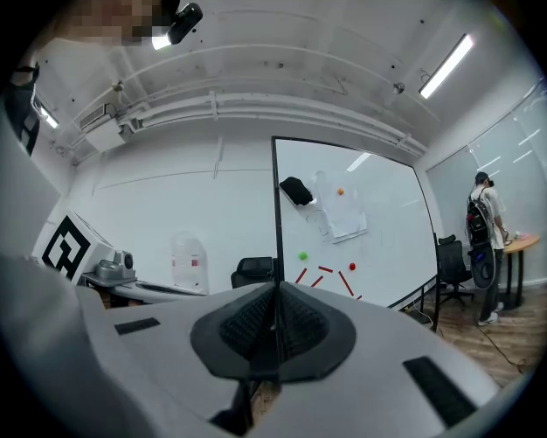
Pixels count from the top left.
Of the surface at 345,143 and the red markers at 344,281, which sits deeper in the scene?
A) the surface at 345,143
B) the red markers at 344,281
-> A) the surface at 345,143
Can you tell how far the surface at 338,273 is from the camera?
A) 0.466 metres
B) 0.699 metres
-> A) 0.466 metres
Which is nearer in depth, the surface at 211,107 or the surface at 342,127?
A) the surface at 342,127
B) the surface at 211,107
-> B) the surface at 211,107
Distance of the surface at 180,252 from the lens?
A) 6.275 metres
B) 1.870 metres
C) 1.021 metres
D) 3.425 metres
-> C) 1.021 metres
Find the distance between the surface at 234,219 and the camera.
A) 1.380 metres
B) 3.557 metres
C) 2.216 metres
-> A) 1.380 metres
